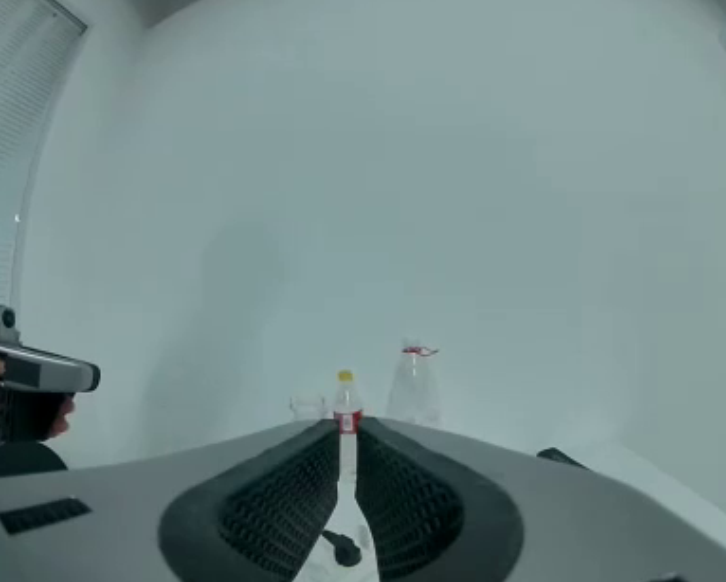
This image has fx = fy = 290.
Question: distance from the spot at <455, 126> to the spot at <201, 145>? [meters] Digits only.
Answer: 0.763

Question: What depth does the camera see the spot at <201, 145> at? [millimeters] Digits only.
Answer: 774

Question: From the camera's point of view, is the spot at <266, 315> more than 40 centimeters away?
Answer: Yes.

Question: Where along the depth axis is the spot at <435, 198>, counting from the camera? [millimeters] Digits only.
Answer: 641

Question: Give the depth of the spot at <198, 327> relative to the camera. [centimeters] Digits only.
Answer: 71.8

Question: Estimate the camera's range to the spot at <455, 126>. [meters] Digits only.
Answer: 0.643

